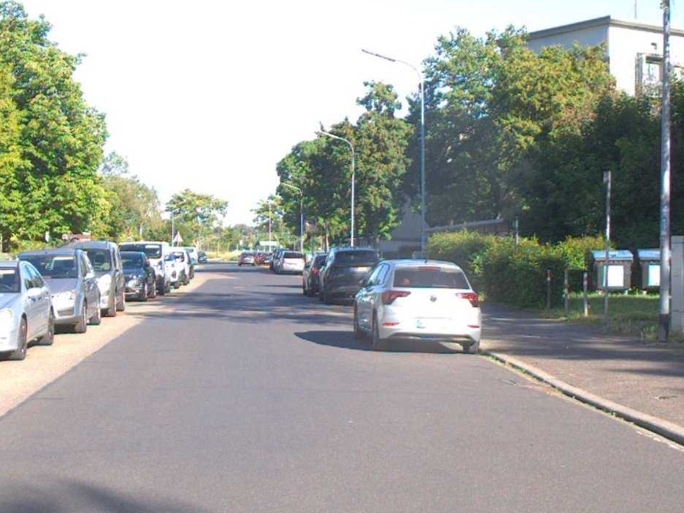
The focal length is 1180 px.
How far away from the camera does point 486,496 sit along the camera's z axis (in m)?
7.72

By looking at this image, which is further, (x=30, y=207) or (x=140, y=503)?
(x=30, y=207)

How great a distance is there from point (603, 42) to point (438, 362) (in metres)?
58.5

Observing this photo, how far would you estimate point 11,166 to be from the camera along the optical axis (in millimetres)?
41136

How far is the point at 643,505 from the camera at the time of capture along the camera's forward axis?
756cm

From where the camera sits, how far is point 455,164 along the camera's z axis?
255 ft

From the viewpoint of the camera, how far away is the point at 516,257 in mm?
31450

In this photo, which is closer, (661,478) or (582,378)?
(661,478)

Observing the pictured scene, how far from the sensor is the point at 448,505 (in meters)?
7.45

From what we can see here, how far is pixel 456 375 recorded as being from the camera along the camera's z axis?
50.8 ft

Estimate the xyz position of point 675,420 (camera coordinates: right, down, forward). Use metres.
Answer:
(3.17, 1.48, 11.52)

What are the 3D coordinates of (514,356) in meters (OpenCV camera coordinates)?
(2.62, 1.45, 18.32)

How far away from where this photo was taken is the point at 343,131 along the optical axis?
260 ft

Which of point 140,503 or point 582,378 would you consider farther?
point 582,378

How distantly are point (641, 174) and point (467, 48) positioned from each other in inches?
1558

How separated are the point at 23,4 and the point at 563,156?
74.7 ft

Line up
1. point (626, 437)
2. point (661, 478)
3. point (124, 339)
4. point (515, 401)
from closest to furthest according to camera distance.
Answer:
point (661, 478)
point (626, 437)
point (515, 401)
point (124, 339)

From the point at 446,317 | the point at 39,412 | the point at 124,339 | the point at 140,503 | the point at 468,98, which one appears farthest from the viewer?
the point at 468,98

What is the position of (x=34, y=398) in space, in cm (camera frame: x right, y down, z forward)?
(-332, 145, 1261)

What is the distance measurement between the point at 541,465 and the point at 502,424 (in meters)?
2.14

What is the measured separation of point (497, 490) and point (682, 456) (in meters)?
2.33

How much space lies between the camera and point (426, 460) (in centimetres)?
889

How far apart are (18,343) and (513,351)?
7620 millimetres
